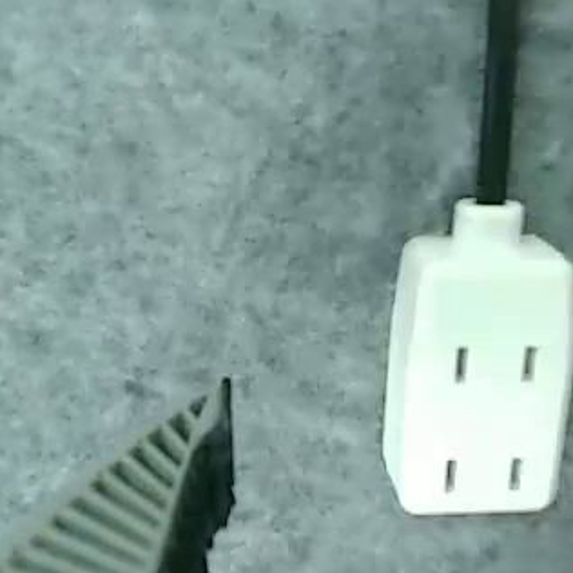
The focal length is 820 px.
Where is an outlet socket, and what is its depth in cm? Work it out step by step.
Location: (481, 376)
Edge pixels: (471, 512), (492, 205)
Apparent size = √((492 - 471)² + (512 - 205)²) = 308 px
Physical size ≈ 5.6 cm
Depth = focal length × physical size / apparent size = 820 × 5.6 / 308 = 14.9 cm
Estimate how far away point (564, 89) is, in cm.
14.9
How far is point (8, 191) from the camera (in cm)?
14.9
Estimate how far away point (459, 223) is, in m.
0.143
